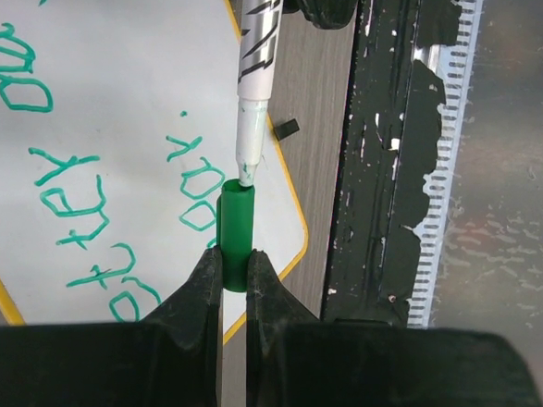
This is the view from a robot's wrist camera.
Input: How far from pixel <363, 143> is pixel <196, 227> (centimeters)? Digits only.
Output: 22
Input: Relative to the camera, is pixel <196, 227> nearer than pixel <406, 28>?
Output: Yes
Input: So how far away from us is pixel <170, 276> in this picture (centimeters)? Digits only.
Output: 28
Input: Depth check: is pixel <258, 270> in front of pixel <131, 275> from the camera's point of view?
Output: Yes
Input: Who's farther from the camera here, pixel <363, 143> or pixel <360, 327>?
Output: pixel <363, 143>
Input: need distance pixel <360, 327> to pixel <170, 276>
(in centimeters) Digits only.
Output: 26
